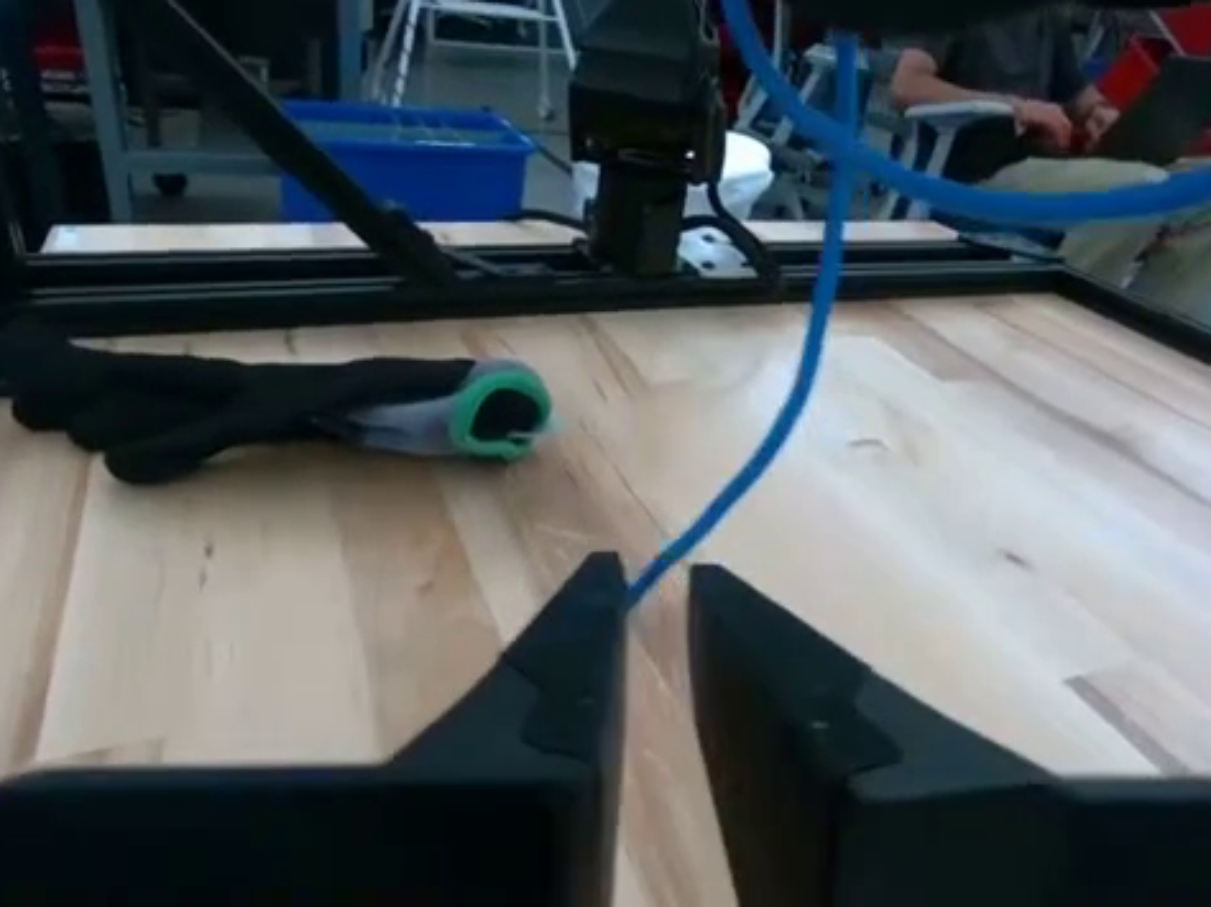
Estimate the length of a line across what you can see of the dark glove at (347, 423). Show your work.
True span: about 21.3 cm
Opposite edges: (13, 400), (536, 436)
Span in pixels = sqrt((536 - 13)^2 + (436 - 400)^2) = 524 px
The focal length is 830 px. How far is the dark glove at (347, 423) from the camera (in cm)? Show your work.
Depth = focal length * true span / span in pixels = 830 * 21.3 / 524 = 33.7 cm
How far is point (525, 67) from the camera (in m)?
4.785
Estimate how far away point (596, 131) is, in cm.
47.9
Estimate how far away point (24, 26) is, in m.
1.781
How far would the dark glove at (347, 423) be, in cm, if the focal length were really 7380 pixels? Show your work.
Depth = focal length * true span / span in pixels = 7380 * 21.3 / 524 = 300.0 cm
